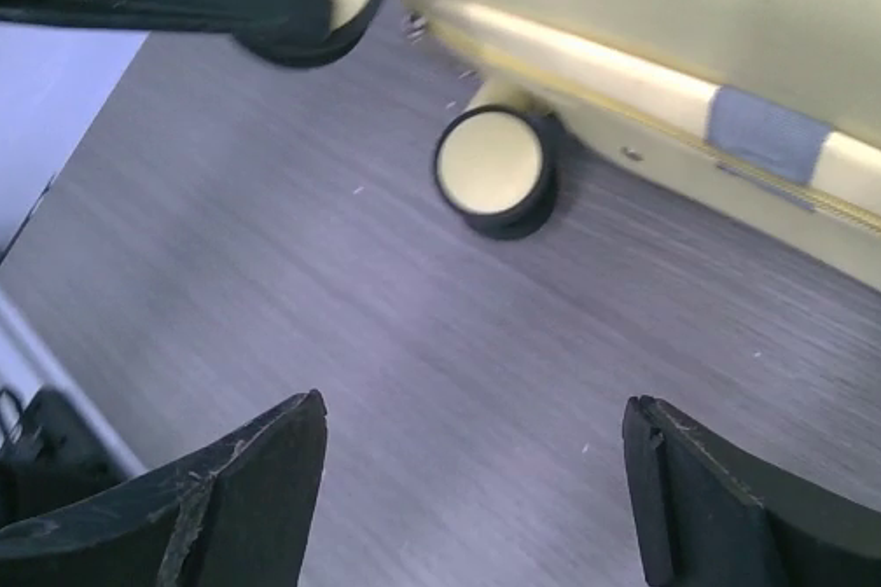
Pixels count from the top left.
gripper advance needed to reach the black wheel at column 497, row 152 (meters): 0.185
